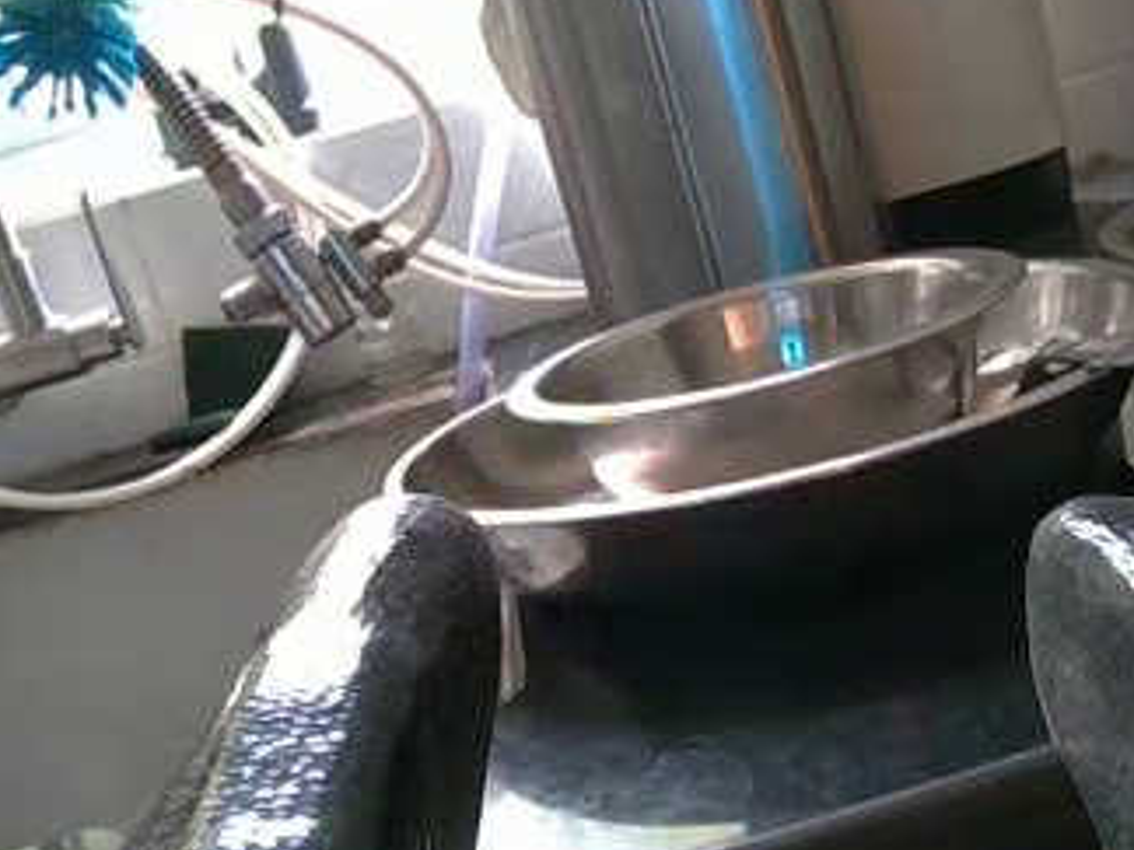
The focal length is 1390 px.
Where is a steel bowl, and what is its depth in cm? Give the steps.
Pixel: (649, 428)
Edge pixels: (565, 426), (978, 329)
Size in pixels = sqrt((978 - 565)^2 + (426 - 329)^2) = 424 px
Real size: about 9.1 cm
Depth = focal length * real size / size in pixels = 1390 * 9.1 / 424 = 29.8 cm
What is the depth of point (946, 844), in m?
0.206
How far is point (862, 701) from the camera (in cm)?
24.1
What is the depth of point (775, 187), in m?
0.477
